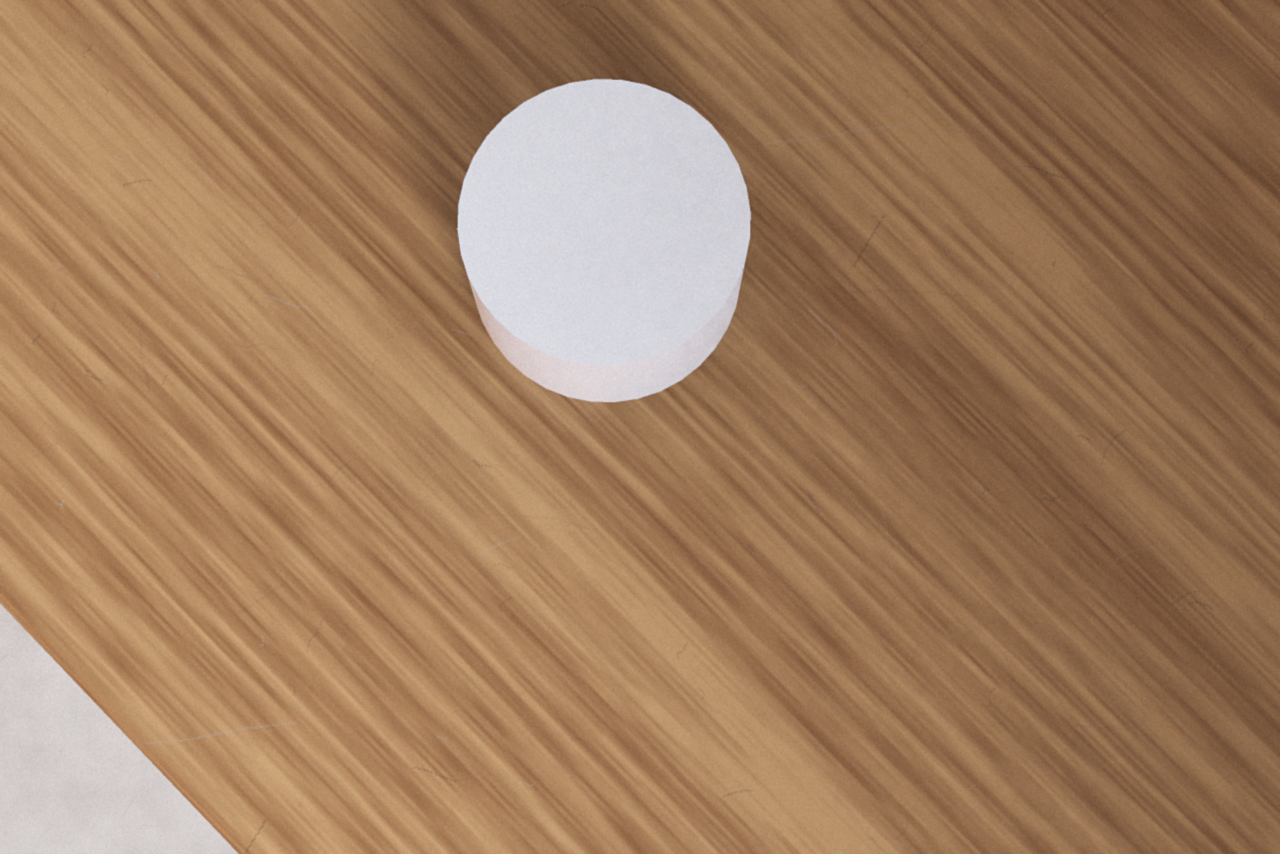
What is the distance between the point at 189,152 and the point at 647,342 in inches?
4.42

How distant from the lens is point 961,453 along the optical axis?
51.0 cm

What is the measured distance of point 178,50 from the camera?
52.2 cm

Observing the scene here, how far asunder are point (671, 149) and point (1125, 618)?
13.0 centimetres

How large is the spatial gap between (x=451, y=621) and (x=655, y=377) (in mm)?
64

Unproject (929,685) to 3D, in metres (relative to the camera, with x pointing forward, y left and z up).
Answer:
(0.503, -0.057, -0.051)

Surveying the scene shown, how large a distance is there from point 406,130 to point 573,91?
0.180ft

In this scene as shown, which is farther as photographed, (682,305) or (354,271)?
(354,271)

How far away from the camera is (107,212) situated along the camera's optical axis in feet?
1.70

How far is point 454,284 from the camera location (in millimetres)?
515

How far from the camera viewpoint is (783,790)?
1.640ft

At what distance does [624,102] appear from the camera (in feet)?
1.57

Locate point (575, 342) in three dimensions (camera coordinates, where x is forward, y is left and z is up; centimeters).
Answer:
(47.0, 1.2, 1.6)

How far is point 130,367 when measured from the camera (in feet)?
1.68

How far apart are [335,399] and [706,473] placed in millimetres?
76

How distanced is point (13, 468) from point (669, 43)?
0.516 feet

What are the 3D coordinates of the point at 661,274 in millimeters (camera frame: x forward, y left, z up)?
(472, -4, 28)

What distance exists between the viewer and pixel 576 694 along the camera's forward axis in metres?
0.50

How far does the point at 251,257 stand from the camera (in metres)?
0.52

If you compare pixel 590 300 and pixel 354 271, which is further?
pixel 354 271
